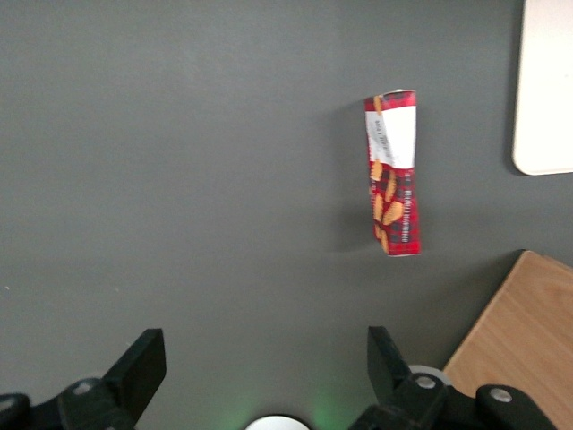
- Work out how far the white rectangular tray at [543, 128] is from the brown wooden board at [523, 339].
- Roughly 30.4 cm
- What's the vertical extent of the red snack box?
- Roughly 10.8 cm
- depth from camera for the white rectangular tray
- Roughly 50.1 cm
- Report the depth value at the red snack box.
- Roughly 41.7 cm
